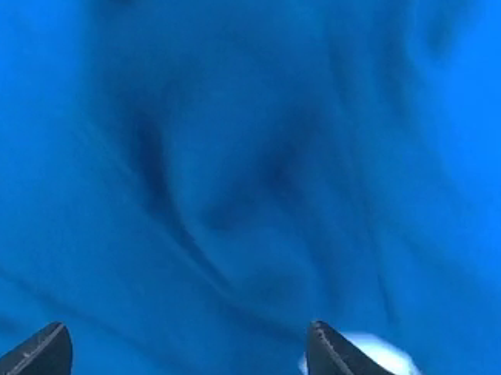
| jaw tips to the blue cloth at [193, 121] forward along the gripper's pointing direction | 9 cm |
